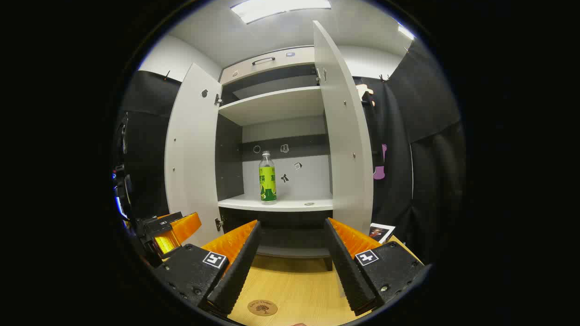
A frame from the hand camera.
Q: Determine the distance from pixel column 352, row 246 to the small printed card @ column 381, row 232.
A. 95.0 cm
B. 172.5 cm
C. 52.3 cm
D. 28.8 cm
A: C
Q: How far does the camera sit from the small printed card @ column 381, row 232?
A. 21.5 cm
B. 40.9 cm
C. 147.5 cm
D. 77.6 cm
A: B
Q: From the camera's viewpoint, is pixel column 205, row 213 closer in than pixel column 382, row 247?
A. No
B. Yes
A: A
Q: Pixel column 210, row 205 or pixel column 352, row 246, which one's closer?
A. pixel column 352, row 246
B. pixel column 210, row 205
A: A
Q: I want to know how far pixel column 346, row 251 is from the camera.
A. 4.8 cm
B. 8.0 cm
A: B
